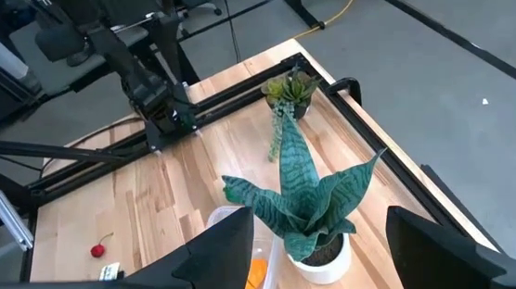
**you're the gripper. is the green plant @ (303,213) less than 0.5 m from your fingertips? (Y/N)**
Y

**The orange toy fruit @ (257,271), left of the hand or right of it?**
left

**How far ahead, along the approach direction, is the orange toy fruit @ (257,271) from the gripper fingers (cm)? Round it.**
approx. 30 cm

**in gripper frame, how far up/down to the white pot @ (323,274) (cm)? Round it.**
24 cm down

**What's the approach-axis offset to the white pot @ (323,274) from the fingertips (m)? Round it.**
approx. 0.25 m

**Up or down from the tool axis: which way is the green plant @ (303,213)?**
down

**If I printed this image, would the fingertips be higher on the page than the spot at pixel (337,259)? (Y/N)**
Y

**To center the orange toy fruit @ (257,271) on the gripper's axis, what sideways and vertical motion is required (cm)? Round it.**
7 cm to the left; 27 cm down

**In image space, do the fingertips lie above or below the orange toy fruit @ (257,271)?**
above

